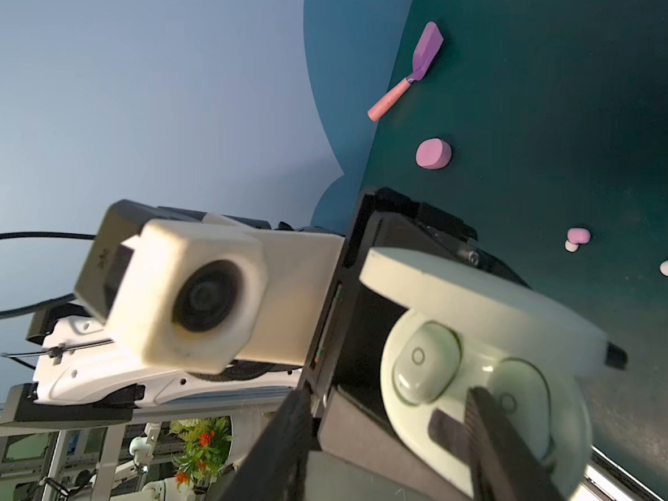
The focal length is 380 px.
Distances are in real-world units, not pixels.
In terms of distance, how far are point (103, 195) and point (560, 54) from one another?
0.688 meters

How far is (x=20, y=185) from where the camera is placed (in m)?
0.604

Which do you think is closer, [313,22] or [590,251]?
[590,251]

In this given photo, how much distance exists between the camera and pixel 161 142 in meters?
0.654

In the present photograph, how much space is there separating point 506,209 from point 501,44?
0.229 m

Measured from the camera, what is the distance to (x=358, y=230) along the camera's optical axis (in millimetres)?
161

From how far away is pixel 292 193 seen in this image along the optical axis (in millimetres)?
775

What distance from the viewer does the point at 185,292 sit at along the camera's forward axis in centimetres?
10.2

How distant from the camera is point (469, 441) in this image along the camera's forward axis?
0.096 meters

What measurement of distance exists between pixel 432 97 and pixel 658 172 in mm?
371

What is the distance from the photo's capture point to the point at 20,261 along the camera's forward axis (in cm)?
63.7

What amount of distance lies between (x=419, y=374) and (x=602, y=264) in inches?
13.37

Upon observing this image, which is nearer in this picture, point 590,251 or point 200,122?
point 590,251

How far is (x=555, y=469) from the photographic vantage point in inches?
3.31

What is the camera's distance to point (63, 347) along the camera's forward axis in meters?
0.359

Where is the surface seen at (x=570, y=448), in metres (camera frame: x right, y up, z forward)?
(0.052, -0.040, 0.083)

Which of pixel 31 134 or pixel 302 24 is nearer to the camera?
pixel 31 134

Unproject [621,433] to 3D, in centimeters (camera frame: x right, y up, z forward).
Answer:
(25.2, -14.8, 32.7)

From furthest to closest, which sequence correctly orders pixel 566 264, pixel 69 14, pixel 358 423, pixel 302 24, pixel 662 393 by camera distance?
pixel 302 24
pixel 69 14
pixel 566 264
pixel 662 393
pixel 358 423

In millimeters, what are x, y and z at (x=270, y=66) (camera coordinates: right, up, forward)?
(-115, 319, 683)

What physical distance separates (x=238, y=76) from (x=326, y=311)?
618 millimetres

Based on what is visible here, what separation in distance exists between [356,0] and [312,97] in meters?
0.198

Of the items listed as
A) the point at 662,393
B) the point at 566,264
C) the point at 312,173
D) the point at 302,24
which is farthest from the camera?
the point at 312,173
